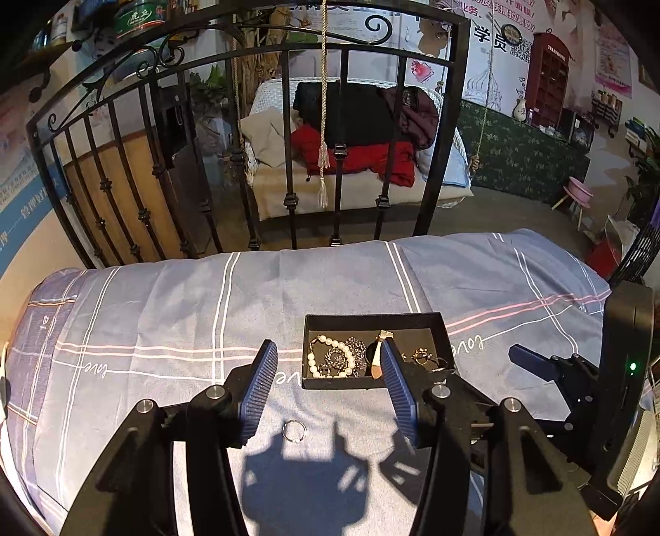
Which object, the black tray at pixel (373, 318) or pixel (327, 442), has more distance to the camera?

The black tray at pixel (373, 318)

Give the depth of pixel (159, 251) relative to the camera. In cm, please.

About 67.2 cm

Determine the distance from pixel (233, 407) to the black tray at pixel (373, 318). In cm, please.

About 28.5 cm

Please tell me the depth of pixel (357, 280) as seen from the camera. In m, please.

About 0.428 m

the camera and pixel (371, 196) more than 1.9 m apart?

No

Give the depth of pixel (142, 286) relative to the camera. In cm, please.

About 39.5 cm

